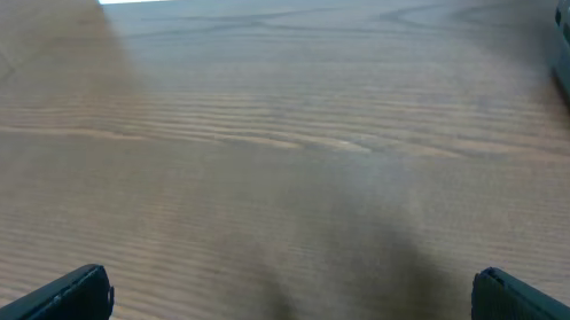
nearest to cam (the point at (x=518, y=273)|the point at (x=247, y=153)): the point at (x=518, y=273)
the point at (x=387, y=4) or the point at (x=506, y=107) farther away: the point at (x=387, y=4)
less depth (the point at (x=371, y=100) vs the point at (x=211, y=310)): the point at (x=211, y=310)
camera depth of the point at (x=65, y=100): 45.7 centimetres
3D dist the point at (x=387, y=4) to the point at (x=506, y=107): 25.8 centimetres
